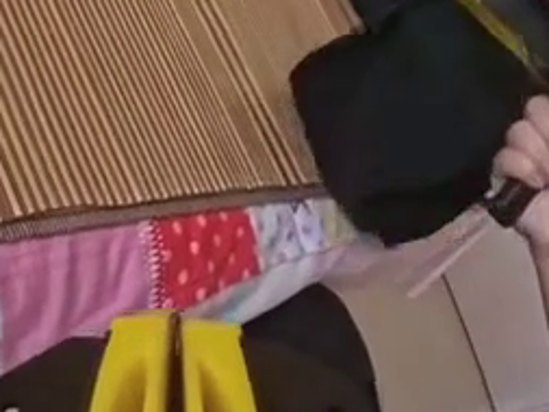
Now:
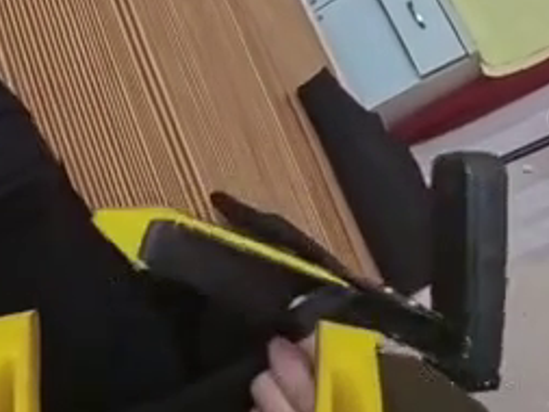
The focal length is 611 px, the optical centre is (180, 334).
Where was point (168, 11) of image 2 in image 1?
out of view
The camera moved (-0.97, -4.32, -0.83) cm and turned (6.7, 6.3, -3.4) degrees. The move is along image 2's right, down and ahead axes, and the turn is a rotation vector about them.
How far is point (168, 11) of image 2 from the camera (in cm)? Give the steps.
Match in image 1: out of view, so can't triangulate
Depth by eye ≈ 69.1 cm
